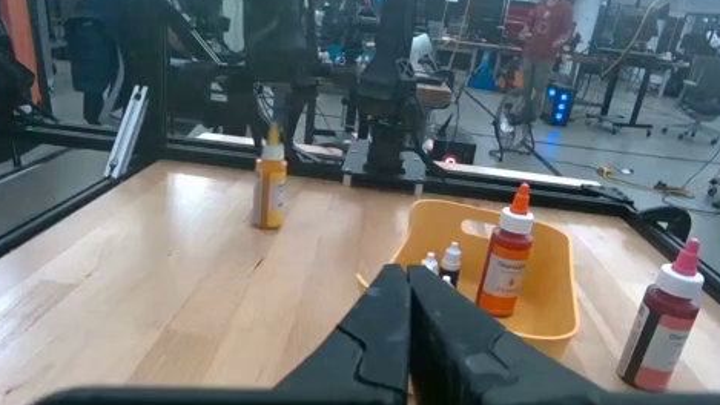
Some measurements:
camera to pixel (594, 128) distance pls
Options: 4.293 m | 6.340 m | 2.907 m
4.293 m
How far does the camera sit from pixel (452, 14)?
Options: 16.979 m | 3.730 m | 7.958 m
3.730 m
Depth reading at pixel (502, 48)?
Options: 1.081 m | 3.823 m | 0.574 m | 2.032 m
3.823 m
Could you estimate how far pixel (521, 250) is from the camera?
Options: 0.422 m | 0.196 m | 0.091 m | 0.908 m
0.422 m
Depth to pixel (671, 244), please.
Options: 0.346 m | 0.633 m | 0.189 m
0.633 m
